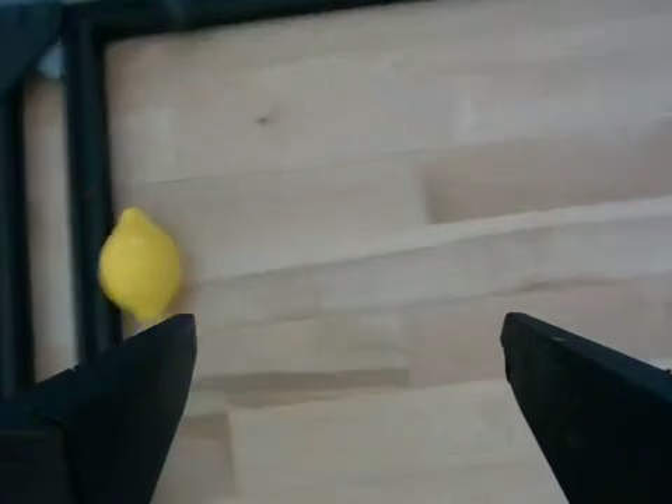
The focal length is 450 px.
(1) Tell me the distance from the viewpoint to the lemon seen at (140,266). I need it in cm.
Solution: 22.7
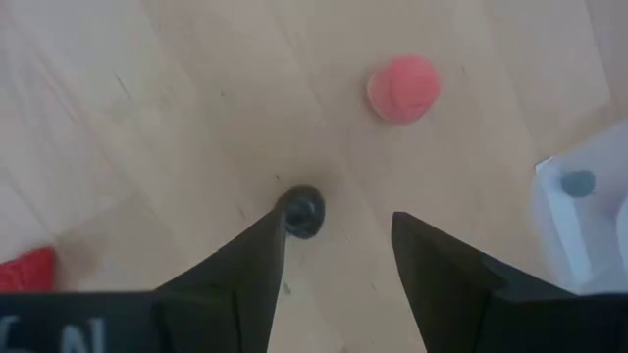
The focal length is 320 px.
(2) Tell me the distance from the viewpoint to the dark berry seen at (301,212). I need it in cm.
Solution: 14.6
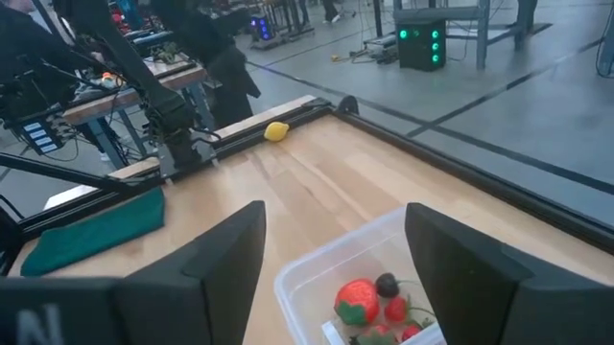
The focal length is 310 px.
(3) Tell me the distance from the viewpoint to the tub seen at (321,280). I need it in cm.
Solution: 31.4
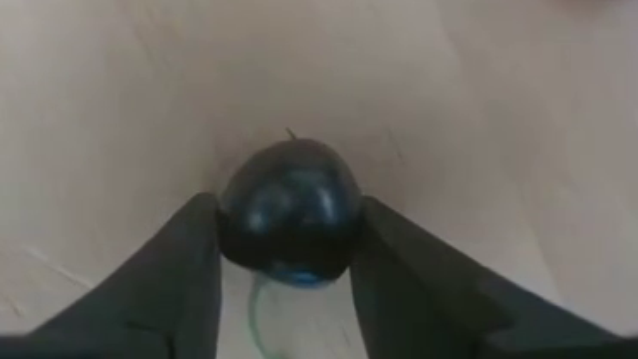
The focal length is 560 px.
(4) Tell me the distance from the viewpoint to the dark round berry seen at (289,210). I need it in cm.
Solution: 9.6
